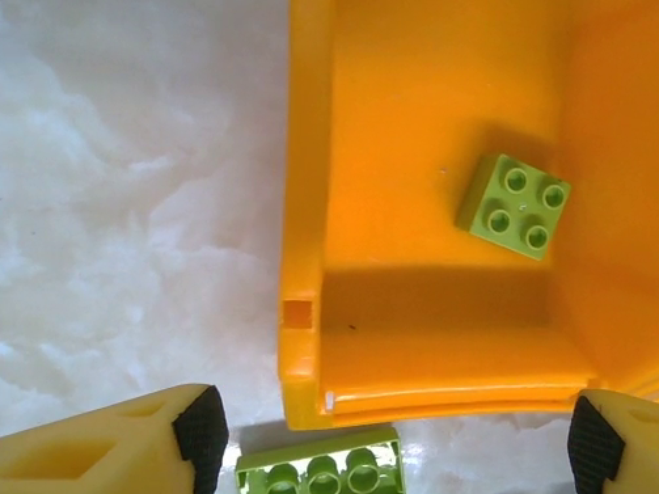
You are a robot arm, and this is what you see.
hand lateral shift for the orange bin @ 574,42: 2.8 in right
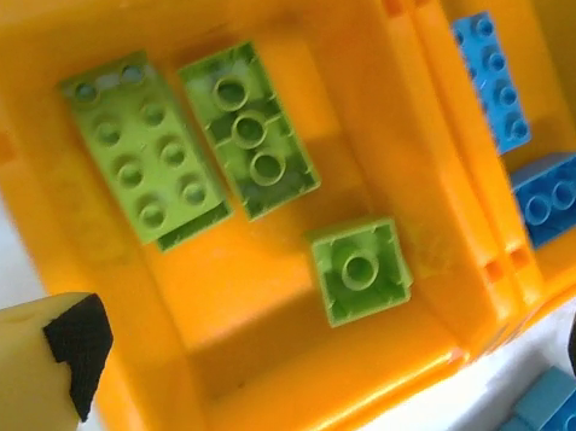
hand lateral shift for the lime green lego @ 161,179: 2.5 in left
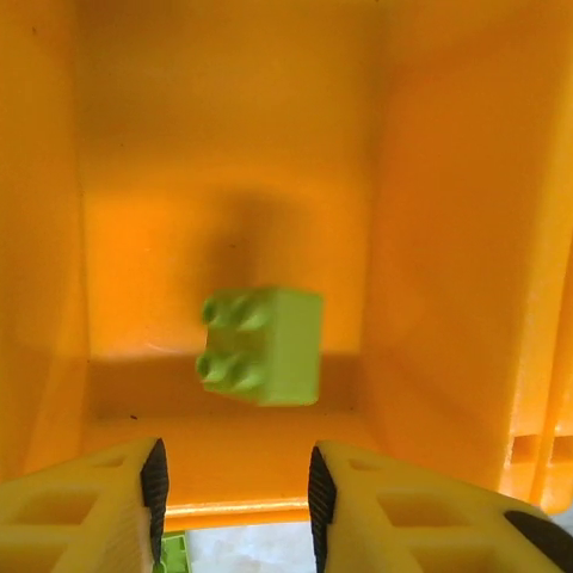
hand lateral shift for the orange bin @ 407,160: 2.0 in right
